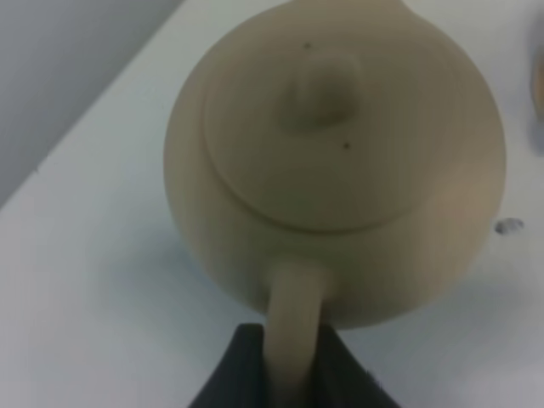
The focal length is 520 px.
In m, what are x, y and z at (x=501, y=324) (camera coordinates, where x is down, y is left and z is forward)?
(0.034, -0.064, 0.144)

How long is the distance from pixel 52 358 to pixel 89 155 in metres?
0.079

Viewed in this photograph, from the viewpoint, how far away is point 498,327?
14.4 cm

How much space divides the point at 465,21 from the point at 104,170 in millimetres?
143

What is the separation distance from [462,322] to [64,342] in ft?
0.450

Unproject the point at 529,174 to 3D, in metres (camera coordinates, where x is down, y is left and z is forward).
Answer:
(-0.008, -0.076, 0.153)

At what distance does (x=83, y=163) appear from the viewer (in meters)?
0.211

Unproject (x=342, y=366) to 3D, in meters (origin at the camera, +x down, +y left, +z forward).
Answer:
(0.028, -0.012, 0.088)

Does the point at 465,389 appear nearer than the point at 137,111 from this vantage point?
Yes

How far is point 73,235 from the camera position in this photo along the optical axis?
0.663 feet

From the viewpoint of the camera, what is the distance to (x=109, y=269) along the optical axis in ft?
0.632

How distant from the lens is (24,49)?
24.1cm

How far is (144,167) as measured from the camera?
20.1cm

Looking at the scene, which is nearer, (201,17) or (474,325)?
(474,325)

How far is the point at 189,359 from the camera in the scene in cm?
17.2

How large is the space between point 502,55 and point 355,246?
0.305 ft

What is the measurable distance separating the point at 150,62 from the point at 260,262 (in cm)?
12.9

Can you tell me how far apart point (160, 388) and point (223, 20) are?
14.1cm

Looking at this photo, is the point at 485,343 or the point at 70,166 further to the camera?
the point at 70,166

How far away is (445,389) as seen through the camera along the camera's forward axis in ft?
0.472

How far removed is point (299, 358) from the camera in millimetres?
95
